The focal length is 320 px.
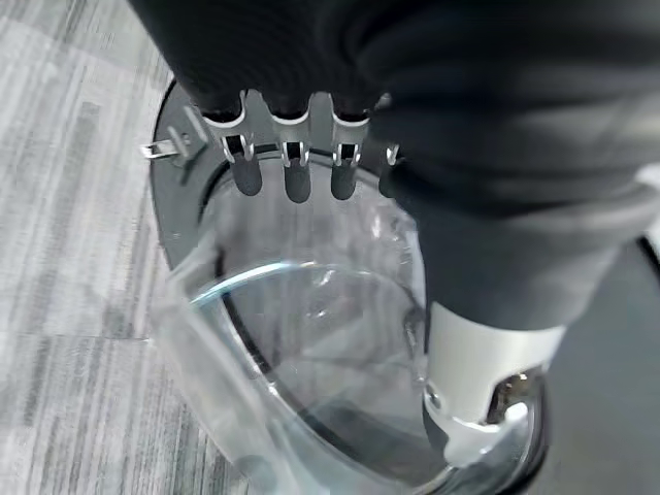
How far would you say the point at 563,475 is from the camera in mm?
225

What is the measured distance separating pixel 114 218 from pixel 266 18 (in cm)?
64.9

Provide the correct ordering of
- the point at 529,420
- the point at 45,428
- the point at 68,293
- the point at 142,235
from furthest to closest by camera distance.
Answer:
the point at 142,235
the point at 68,293
the point at 45,428
the point at 529,420

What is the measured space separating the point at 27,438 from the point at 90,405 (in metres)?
0.077

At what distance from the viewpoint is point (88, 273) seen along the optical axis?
1.751 feet

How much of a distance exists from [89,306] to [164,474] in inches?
11.77

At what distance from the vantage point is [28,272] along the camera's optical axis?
0.486 m

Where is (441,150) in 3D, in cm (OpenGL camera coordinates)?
(2.2, 2.5, -6.9)

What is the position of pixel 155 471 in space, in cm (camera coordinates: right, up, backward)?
(-29.1, -33.0, -51.9)

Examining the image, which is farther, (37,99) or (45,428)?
(37,99)

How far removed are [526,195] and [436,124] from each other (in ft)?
0.076

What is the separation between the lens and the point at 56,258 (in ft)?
1.681

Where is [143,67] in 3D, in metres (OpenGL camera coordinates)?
(-0.417, 0.431, -0.701)

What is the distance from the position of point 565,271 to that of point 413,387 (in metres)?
0.240

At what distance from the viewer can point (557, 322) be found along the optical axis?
7.9 centimetres

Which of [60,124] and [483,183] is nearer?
[483,183]

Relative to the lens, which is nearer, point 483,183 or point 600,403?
point 483,183

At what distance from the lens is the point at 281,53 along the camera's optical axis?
67 mm

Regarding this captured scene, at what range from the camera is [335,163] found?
158 mm

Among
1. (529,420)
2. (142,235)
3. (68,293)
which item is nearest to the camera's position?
(529,420)

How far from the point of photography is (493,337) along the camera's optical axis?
0.291 ft

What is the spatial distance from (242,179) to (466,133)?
4.74 inches

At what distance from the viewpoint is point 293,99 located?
104 millimetres
